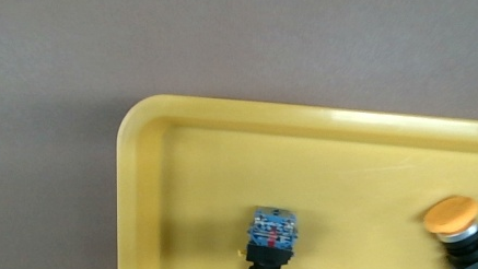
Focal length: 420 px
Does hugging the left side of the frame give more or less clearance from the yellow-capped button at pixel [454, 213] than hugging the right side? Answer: More
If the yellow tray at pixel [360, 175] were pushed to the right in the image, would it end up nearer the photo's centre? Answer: No
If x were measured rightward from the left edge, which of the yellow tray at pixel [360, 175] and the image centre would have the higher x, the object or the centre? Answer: The object
